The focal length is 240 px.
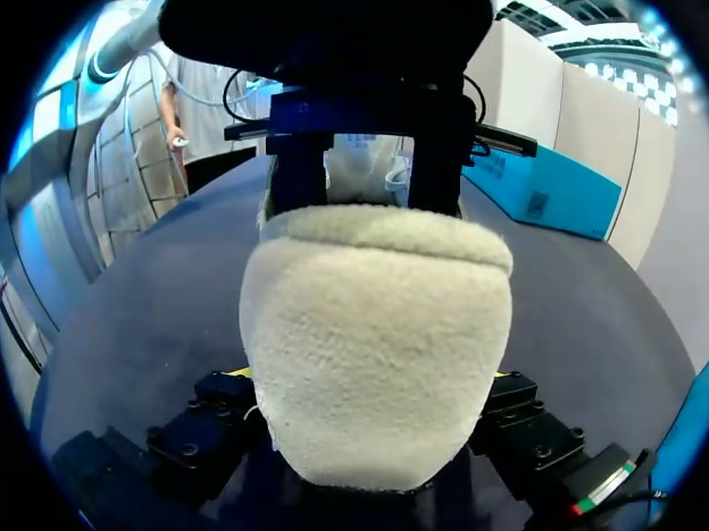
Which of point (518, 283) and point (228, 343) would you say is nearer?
point (228, 343)

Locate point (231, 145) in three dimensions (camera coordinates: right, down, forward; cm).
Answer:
(-57.2, -55.2, 89.7)

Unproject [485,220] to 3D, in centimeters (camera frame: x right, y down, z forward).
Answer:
(20.1, -7.1, 32.5)

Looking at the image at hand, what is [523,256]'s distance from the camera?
248 mm

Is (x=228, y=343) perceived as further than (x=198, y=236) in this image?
No

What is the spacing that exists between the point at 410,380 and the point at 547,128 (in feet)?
7.270

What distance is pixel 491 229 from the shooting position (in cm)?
30.3

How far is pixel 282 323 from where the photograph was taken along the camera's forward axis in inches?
2.22

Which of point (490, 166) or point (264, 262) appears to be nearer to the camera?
point (264, 262)

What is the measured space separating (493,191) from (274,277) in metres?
0.474

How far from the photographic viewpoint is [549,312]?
0.560ft

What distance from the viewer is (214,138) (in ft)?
2.673

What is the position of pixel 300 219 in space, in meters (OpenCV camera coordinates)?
(-0.013, -0.011, 0.058)

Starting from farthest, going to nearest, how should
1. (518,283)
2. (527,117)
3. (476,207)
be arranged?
(527,117) → (476,207) → (518,283)

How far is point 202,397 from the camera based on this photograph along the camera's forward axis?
0.059m

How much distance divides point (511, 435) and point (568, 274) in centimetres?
29.6

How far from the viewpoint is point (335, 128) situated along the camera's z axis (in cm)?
7.6

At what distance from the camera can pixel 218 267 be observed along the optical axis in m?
0.222

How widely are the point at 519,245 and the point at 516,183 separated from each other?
130mm

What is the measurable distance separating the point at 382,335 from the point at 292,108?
0.277 ft

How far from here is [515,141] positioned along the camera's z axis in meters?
0.069

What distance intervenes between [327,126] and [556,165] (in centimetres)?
39.7

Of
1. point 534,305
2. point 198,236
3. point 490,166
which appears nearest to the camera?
point 534,305
